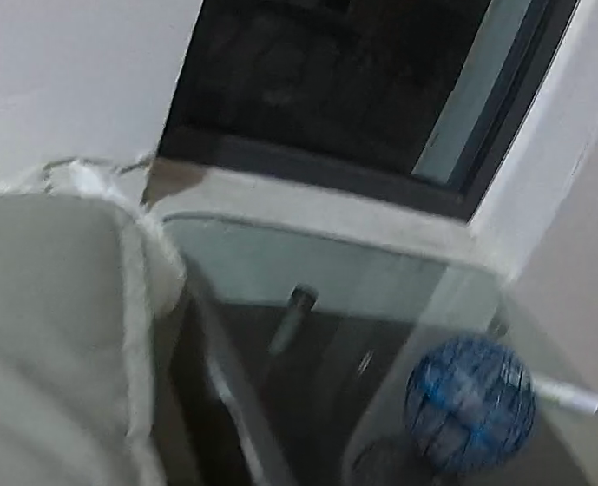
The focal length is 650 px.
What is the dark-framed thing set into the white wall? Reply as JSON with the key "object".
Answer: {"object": "window"}
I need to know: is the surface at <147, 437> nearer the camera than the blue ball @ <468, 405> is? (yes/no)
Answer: Yes.
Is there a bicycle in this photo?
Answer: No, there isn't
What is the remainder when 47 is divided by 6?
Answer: The remainder is 5.
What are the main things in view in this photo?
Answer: A window, glass table, blue ball, and padded seat
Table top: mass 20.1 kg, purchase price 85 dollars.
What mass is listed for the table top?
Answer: 20.1 kg
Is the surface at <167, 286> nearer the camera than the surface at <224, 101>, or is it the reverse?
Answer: The surface at <167, 286>.
